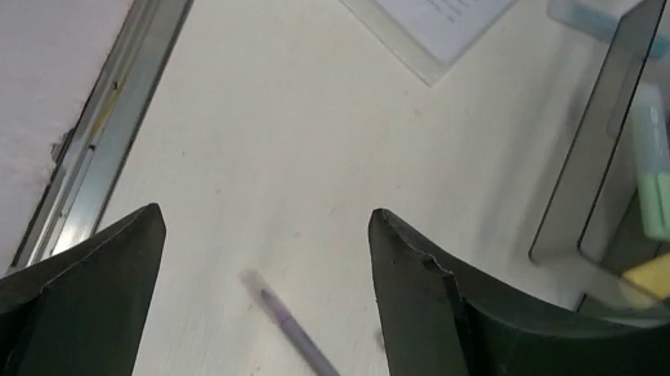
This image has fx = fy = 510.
Measured left/right from the fingertips, the purple pen at pixel (304, 345) sits two centimetres to the right.
The distance between the lens and the purple pen at pixel (304, 345) is thirty-four centimetres.
